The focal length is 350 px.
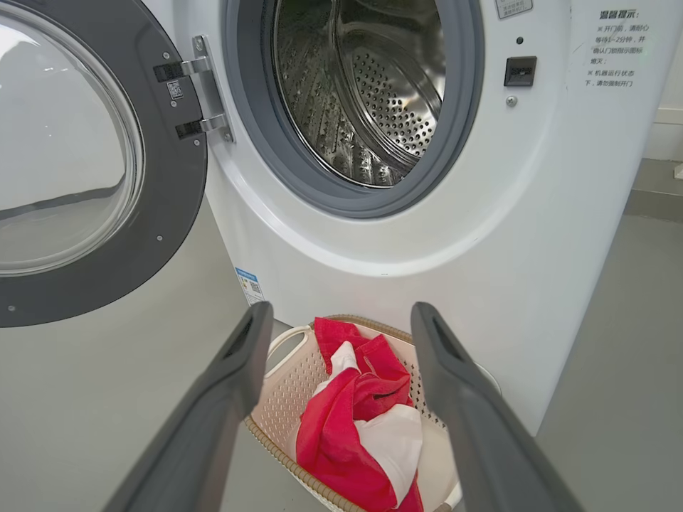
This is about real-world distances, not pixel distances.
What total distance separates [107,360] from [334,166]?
662 millimetres

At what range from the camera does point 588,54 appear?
0.26 metres

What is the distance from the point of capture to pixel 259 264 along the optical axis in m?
0.68

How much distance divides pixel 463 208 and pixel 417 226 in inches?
2.55

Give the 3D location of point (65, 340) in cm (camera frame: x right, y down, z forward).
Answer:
(-69.2, 21.0, 83.4)

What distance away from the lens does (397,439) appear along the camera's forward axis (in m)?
0.43

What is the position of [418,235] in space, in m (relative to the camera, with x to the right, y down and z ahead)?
(0.096, -0.025, 0.444)

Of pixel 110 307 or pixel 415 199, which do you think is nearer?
pixel 415 199

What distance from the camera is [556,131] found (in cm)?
29.1

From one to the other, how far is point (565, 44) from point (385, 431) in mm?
427

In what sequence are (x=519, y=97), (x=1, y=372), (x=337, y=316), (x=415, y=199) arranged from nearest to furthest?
(x=519, y=97) < (x=415, y=199) < (x=337, y=316) < (x=1, y=372)

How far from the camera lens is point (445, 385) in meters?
0.08

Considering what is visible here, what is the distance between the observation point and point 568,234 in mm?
322

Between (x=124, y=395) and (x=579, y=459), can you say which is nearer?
(x=579, y=459)

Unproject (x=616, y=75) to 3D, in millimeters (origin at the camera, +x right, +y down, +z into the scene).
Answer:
(191, -126, 252)

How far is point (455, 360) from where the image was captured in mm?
83

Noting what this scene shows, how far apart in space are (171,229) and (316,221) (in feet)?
0.75

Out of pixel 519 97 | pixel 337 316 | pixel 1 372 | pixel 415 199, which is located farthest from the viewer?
pixel 1 372

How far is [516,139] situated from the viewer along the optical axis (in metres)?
0.33

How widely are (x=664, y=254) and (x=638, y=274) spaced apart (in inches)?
4.70

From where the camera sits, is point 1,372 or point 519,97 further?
point 1,372

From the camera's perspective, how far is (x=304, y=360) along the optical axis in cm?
55.9
